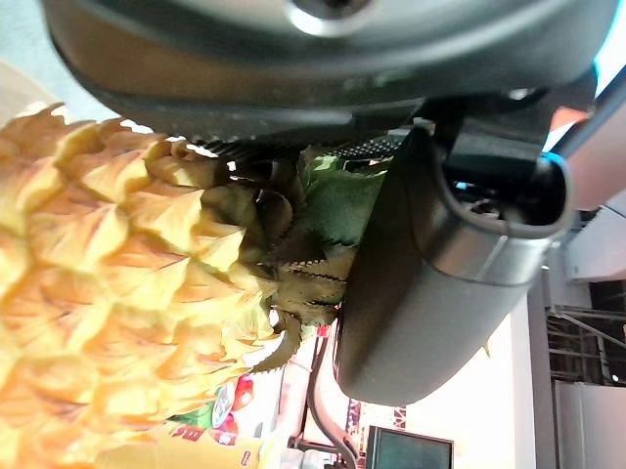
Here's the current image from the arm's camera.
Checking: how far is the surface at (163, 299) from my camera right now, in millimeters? 73 mm
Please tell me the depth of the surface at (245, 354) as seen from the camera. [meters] 0.088 m
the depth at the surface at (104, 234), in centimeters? 6.8 cm
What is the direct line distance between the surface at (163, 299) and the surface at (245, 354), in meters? 0.029 m
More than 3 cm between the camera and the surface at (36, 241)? Yes
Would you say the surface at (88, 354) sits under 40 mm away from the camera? No
